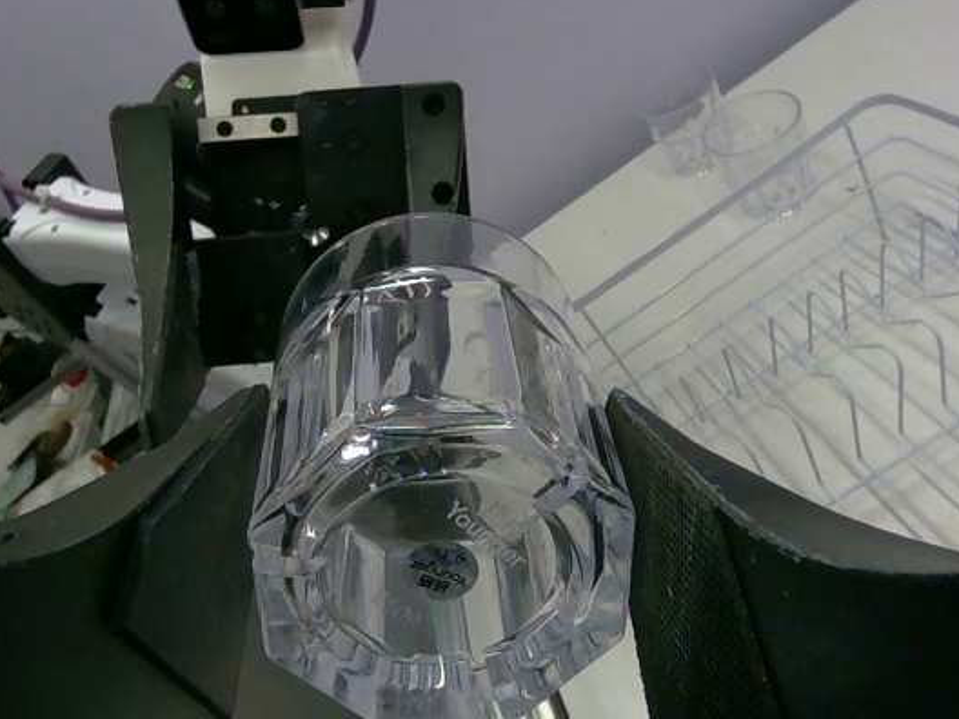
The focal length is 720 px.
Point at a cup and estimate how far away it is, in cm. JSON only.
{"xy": [442, 520], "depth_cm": 11.0}
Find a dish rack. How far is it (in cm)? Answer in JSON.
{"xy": [825, 345], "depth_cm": 53.5}
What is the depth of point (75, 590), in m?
0.064
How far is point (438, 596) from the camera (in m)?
0.114
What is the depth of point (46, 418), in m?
3.102
